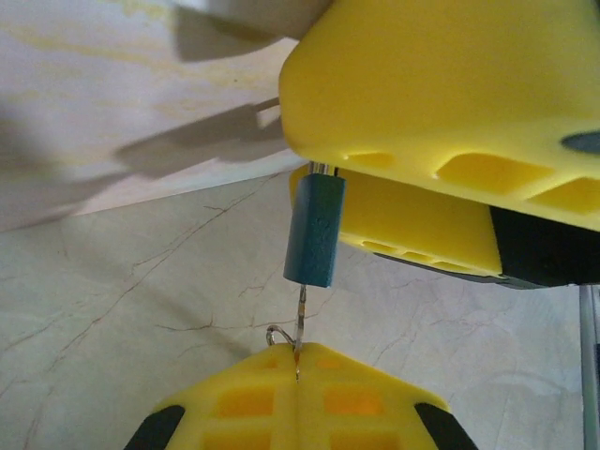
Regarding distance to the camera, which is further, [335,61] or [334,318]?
[334,318]

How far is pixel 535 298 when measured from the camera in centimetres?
33.9

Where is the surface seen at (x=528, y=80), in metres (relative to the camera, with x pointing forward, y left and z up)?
(0.032, -0.020, 0.013)

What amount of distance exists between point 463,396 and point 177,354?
6.09 inches

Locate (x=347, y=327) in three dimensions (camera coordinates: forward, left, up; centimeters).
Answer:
(14.5, -2.1, -4.0)

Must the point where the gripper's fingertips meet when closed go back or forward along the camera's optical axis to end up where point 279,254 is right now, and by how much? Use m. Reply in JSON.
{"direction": "forward", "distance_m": 0.043}

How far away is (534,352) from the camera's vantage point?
0.916 ft

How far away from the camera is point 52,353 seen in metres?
0.077

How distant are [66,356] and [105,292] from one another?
0.054 feet

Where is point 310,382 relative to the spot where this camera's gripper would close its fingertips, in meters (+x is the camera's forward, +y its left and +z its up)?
(-0.022, -0.002, 0.005)

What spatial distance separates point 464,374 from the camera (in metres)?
0.193

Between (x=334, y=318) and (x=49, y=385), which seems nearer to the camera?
(x=49, y=385)

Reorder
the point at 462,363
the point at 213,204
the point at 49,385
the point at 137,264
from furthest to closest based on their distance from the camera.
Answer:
the point at 462,363 → the point at 213,204 → the point at 137,264 → the point at 49,385

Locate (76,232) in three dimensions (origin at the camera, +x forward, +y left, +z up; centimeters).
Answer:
(9.0, 5.4, -0.2)

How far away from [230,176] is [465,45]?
97mm

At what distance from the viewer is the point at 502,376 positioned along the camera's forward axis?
224 mm

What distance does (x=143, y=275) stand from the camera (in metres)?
0.098

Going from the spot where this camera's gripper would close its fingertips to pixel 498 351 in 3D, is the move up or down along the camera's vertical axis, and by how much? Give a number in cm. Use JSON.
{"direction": "down", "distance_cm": 4.5}

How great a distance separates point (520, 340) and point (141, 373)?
0.909ft

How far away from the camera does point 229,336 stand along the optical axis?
10.8 centimetres

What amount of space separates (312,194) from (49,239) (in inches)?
2.47

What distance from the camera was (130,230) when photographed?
0.100 m

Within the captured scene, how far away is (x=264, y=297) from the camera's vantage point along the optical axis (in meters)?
0.123

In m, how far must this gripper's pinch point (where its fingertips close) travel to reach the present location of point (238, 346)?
0.024

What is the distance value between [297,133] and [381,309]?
12.9cm

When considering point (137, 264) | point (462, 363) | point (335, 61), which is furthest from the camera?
point (462, 363)

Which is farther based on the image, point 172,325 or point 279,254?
point 279,254
